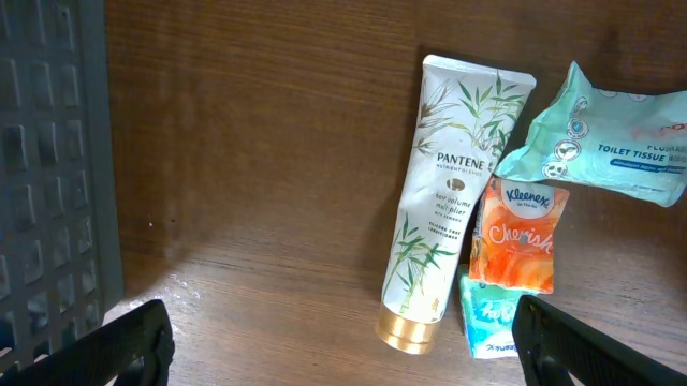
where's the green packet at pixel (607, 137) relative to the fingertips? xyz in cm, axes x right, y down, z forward (16.1, -6.8, 11.4)
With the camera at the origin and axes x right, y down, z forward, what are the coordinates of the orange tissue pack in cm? (12.1, 0.8, 23.9)
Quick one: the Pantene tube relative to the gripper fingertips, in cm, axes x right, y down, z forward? (8.8, -9.9, 13.9)
